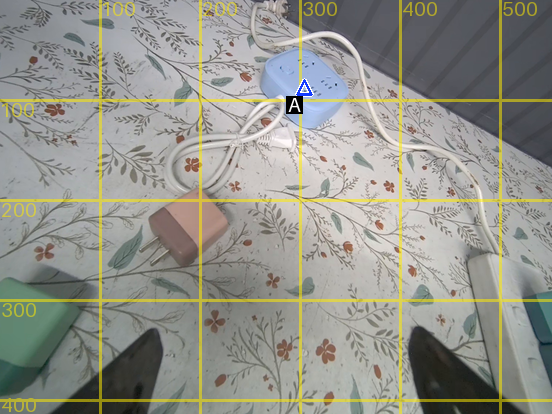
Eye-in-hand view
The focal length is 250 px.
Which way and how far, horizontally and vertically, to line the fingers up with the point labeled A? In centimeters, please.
right 2.8 / up 6.5
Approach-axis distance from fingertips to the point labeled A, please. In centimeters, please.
27.0
